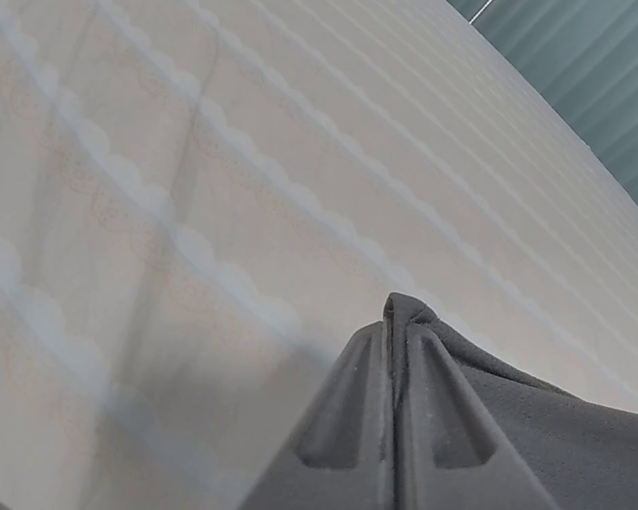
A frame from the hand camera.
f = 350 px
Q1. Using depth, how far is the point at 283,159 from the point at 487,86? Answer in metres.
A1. 0.550m

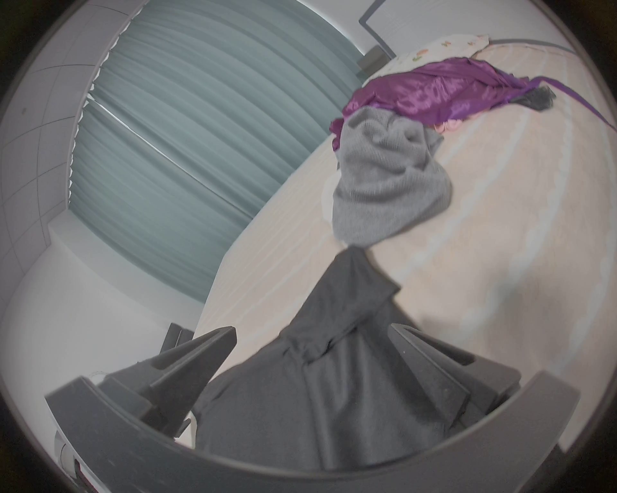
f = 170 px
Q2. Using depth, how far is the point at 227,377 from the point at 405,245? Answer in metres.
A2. 0.382m

